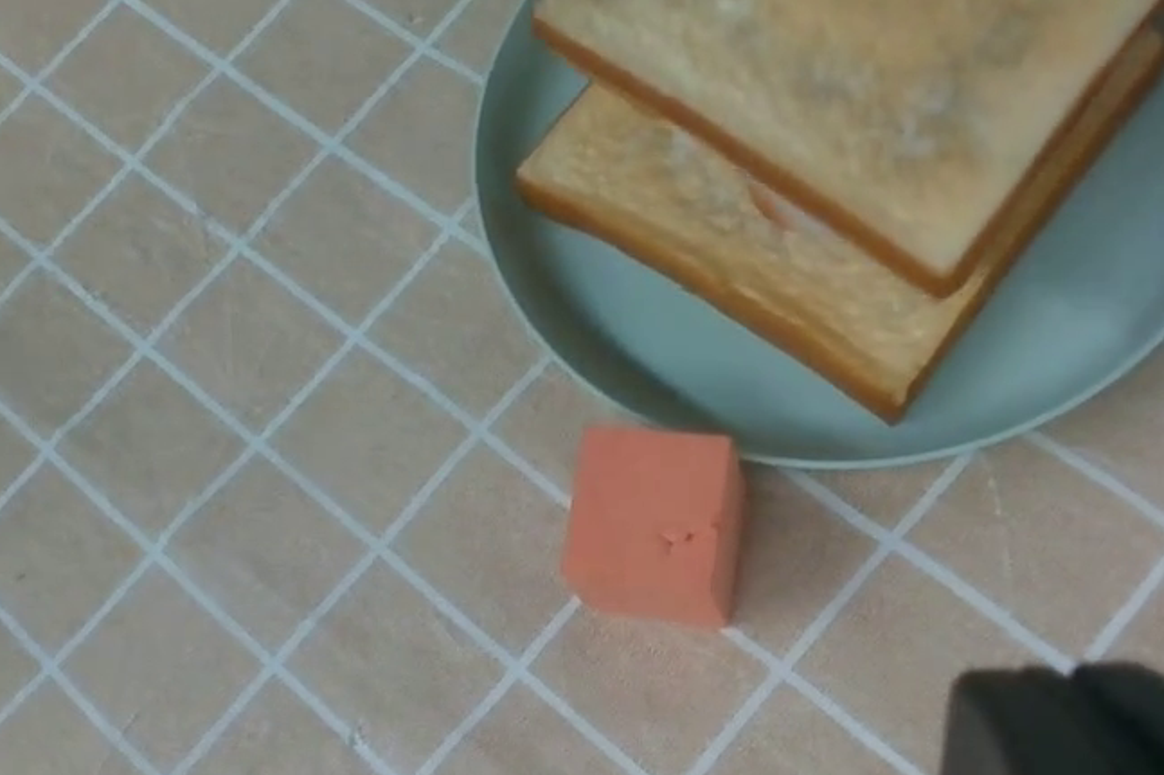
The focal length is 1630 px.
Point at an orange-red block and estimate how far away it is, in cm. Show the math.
Location: (655, 484)
Edge pixels: (644, 617), (664, 433)
Span in the image = sqrt((664 - 644)^2 + (617 - 433)^2) = 185 px
Physical span ≈ 4.3 cm
Depth = focal length * physical span / span in the image = 1630 * 4.3 / 185 = 37.9 cm
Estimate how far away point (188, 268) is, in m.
0.466
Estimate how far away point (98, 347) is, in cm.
46.3
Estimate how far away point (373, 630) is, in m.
0.407
